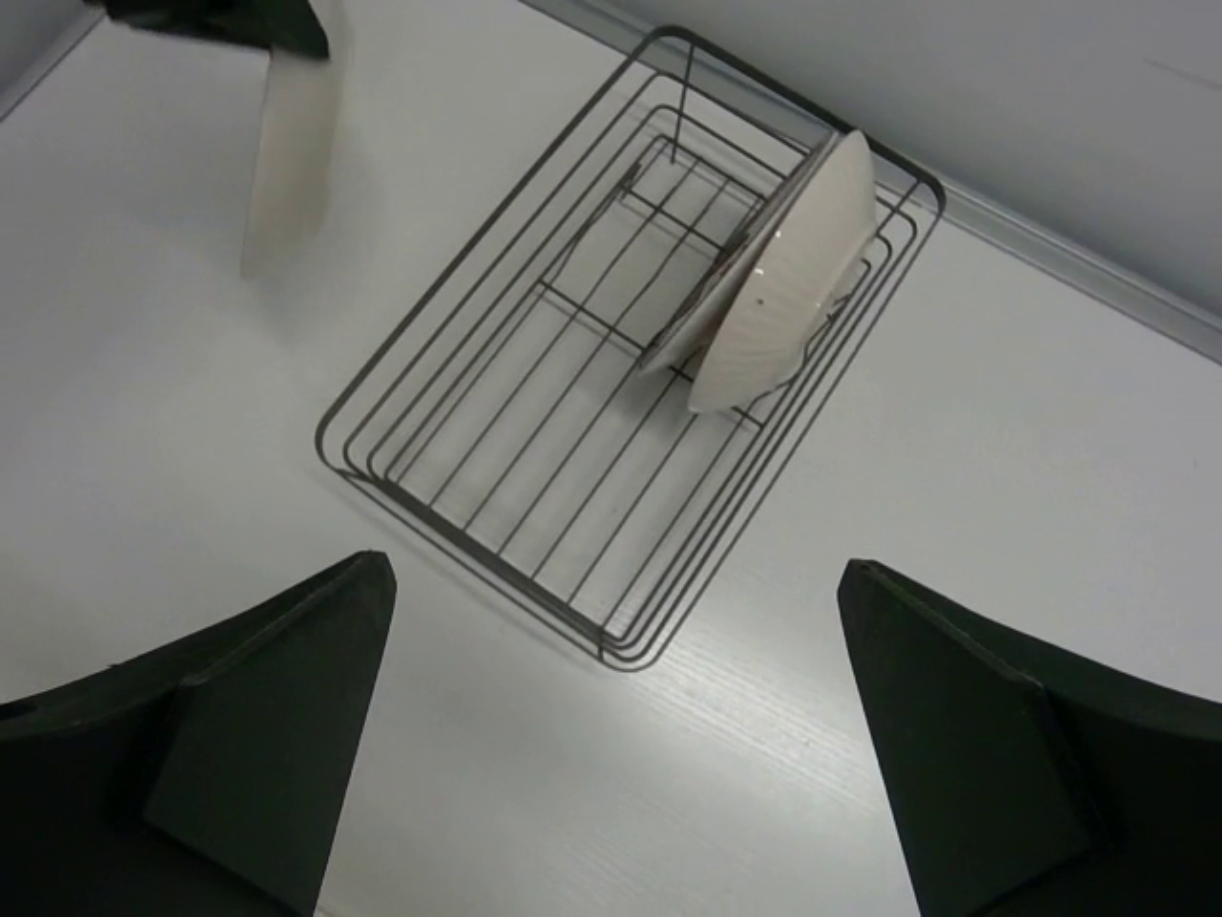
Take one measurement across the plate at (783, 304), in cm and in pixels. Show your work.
Actual size ≈ 17.4 cm
Edge pixels: (724, 408), (868, 150)
Apparent size = √((868 - 724)² + (408 - 150)²) = 295 px
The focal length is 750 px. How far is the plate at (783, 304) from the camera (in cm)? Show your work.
Distance = focal length · actual size / apparent size = 750 · 17.4 / 295 = 44.2 cm
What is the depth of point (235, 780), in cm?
9.0
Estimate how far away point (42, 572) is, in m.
0.527
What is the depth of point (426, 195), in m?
0.619
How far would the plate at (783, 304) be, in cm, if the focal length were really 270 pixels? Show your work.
Distance = focal length · actual size / apparent size = 270 · 17.4 / 295 = 15.9 cm
